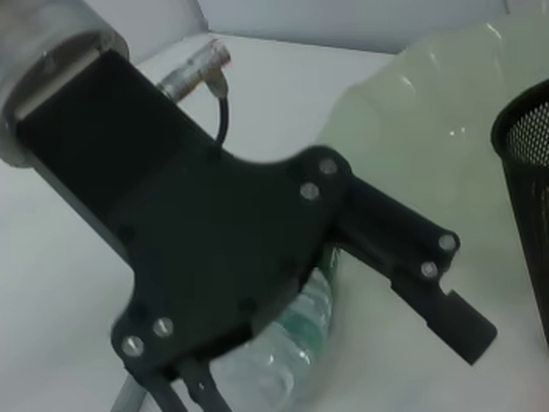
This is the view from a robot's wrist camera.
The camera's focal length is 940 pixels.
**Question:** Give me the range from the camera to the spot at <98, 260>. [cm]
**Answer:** 61.9 centimeters

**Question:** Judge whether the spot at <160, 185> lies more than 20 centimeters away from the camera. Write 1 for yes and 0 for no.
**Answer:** 1

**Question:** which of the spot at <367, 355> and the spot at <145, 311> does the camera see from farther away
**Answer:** The spot at <367, 355>

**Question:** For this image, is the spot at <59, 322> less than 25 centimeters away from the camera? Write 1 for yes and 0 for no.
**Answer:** 0

